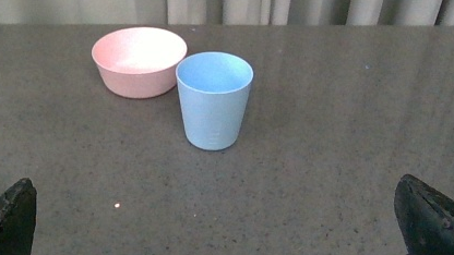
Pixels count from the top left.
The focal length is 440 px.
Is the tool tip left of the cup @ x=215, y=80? yes
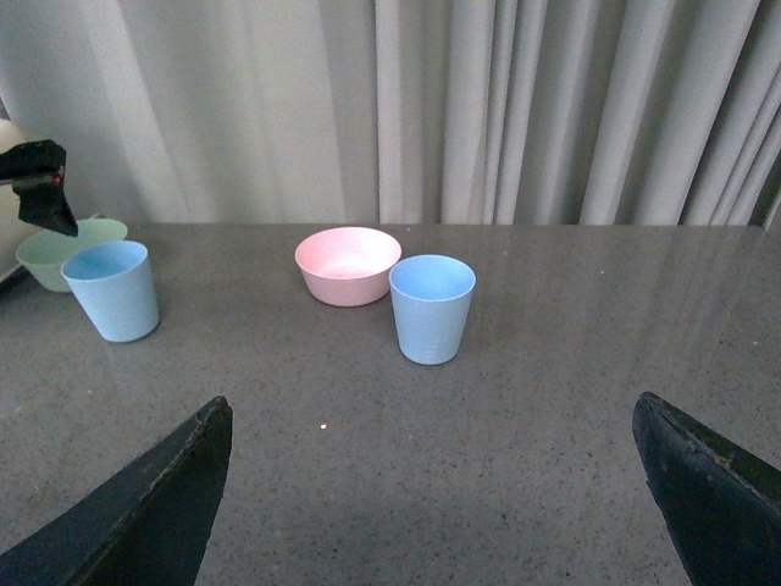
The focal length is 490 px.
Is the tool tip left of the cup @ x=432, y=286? yes
